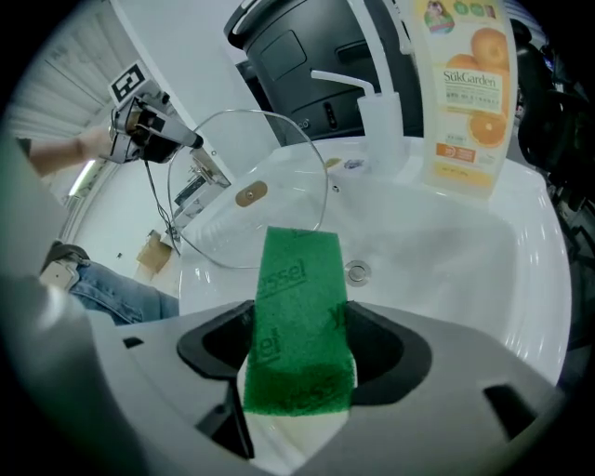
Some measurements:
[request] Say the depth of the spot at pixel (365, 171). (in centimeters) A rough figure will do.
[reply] Looks like 21 centimeters.
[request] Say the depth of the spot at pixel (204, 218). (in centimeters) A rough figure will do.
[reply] Looks like 41 centimeters.
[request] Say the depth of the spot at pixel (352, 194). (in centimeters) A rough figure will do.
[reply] Looks like 25 centimeters.
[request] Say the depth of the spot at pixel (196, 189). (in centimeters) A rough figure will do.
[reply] Looks like 123 centimeters.
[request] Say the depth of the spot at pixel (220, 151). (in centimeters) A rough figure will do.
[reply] Looks like 42 centimeters.
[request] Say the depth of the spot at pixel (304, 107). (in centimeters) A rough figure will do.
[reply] Looks like 38 centimeters.
